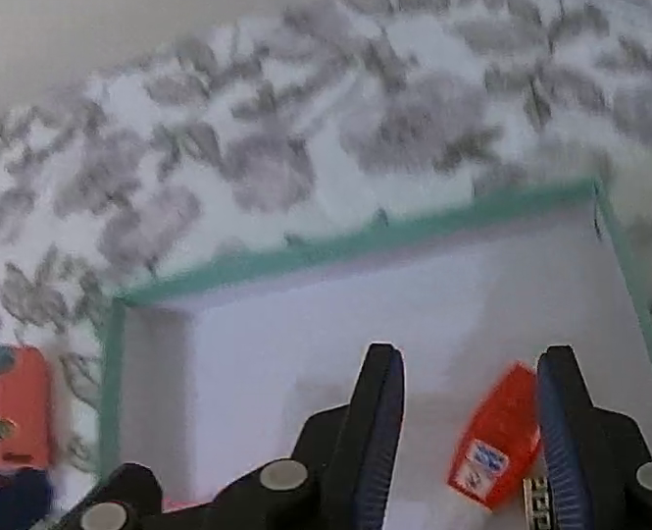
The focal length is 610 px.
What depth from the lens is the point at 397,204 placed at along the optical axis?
11.20 inches

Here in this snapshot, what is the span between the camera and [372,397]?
102mm

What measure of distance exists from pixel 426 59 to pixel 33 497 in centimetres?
28.9

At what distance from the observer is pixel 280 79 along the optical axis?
0.354 meters

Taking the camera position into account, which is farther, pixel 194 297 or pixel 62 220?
pixel 62 220

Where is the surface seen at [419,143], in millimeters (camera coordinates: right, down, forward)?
(46, -61, 296)

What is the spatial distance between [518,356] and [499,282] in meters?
0.034

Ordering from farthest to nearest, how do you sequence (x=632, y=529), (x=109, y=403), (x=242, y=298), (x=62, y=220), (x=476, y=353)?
1. (x=62, y=220)
2. (x=242, y=298)
3. (x=109, y=403)
4. (x=476, y=353)
5. (x=632, y=529)

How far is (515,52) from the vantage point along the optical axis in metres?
0.303

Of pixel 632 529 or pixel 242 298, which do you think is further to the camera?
pixel 242 298

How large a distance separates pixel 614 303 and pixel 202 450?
0.188 meters

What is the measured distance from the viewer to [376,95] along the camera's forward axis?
320mm

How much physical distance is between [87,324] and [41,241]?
85mm

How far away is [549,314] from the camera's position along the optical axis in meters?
0.231

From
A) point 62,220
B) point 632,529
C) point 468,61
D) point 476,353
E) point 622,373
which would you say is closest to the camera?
point 632,529

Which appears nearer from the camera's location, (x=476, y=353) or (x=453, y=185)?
(x=476, y=353)

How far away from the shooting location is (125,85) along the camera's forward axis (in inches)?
16.27

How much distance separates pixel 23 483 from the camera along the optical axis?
7.37 inches

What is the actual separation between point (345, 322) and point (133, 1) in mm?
320

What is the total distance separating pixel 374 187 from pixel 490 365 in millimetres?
108

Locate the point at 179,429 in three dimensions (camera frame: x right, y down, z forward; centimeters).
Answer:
(-7.0, 7.6, 27.0)

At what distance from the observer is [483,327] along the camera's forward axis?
0.785ft

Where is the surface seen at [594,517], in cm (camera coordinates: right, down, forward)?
(3.3, 3.4, 6.7)
